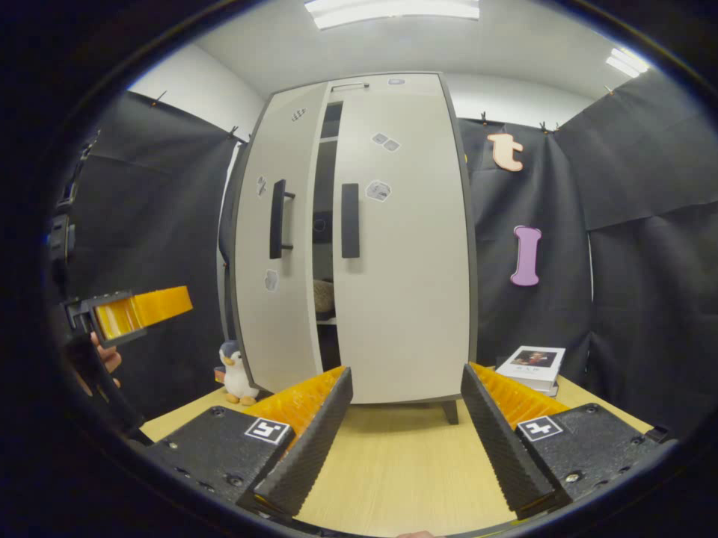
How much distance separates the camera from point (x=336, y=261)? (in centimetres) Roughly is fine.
Maybe 41 cm.
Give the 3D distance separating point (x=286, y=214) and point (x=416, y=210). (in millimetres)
Estimated: 226 mm.
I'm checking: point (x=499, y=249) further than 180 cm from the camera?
no
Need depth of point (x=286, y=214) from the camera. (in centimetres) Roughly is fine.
I'd say 39 cm.
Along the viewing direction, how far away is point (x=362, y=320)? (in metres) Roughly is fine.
Its depth is about 0.40 m.
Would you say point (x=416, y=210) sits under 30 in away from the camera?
yes
